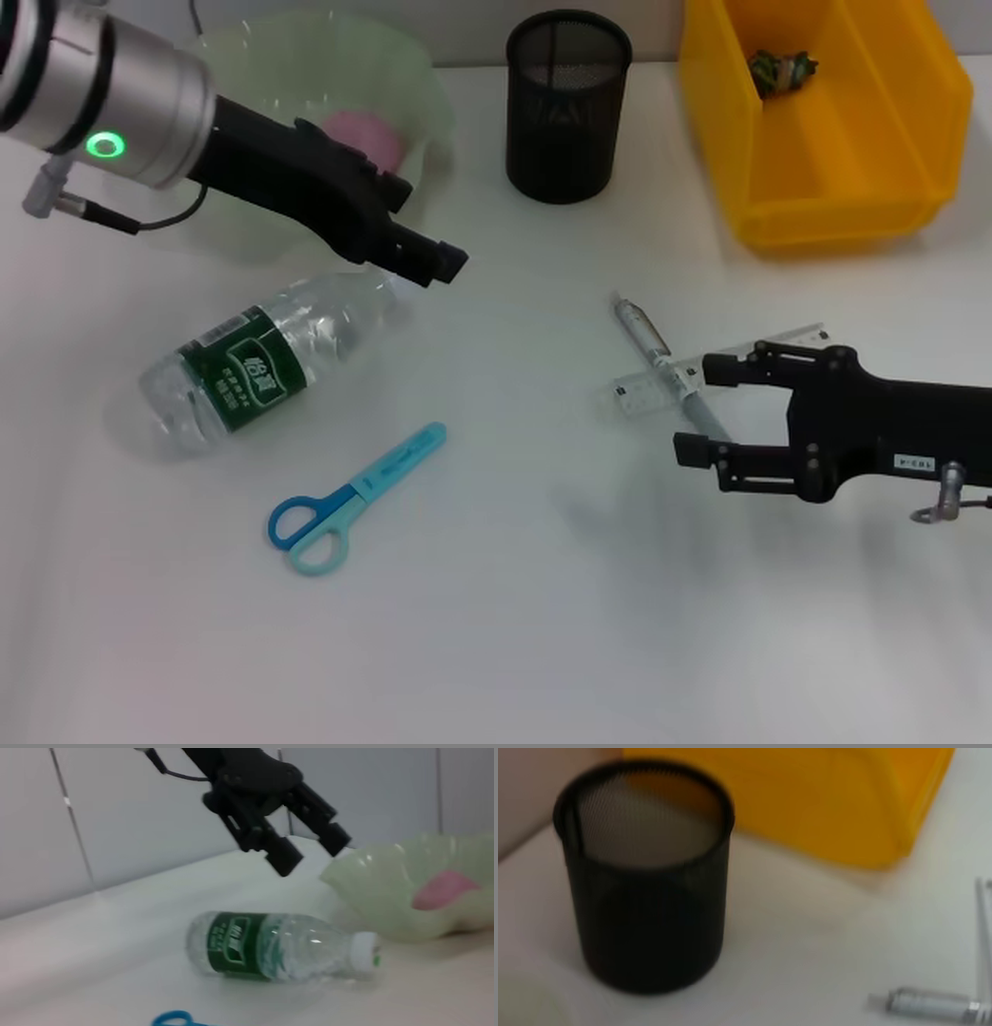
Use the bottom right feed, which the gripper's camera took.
Q1. Estimate the camera's range to the pen holder near (649, 876). Report lengths in mm. A rough figure will do.
A1. Depth: 285 mm.

Q2. Ignore everything else; how wide is the pen holder near (649, 876) (mm)? A rough figure will do.
A2. 74 mm, roughly.

Q3. length the pen holder near (649, 876) please
Report lengths in mm. A rough figure will do.
A3. It comes to about 125 mm.

